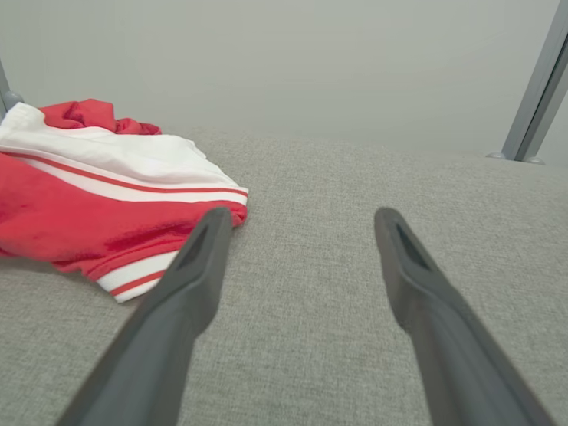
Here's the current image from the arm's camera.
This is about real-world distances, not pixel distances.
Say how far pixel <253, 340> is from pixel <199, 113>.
About 60.6 cm.
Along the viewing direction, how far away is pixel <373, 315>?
About 19.8 cm.
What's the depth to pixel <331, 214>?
About 26.7 cm.
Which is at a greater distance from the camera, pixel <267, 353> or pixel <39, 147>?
Pixel <39, 147>.
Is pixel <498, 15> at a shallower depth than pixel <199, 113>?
Yes.
